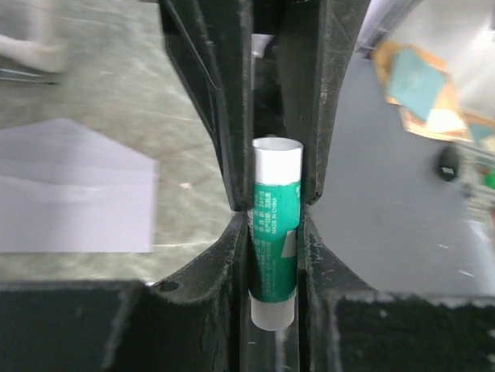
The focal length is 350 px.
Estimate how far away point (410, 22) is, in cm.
97.9
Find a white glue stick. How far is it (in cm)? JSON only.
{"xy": [275, 212], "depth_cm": 11.7}
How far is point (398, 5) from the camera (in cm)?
75.9
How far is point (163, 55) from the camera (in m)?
0.587
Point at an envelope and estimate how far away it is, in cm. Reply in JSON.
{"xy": [55, 186], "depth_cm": 41.4}
